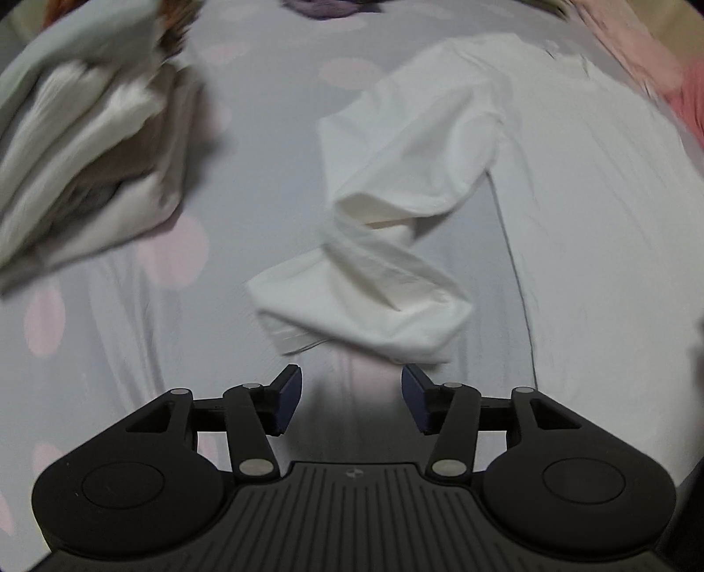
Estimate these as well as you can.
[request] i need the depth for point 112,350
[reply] Depth: 19.8cm.
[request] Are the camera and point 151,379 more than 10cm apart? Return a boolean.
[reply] True
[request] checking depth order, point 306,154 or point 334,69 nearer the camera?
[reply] Point 306,154, by the look of it.
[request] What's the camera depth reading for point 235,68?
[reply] Looks like 29.4cm.
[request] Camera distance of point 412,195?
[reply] I'd say 23.9cm.
